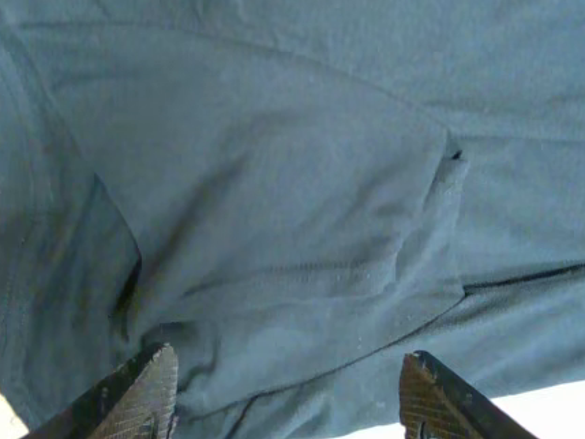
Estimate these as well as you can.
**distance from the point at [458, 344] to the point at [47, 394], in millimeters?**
Roughly 230 millimeters.

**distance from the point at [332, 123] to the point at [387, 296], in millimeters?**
Roughly 102 millimeters.

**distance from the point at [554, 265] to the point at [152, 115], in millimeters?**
Roughly 244 millimeters.

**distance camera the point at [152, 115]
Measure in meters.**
Approximately 0.206 meters.

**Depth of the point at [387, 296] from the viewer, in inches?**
Depth: 9.9 inches.

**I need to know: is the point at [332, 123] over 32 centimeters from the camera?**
No

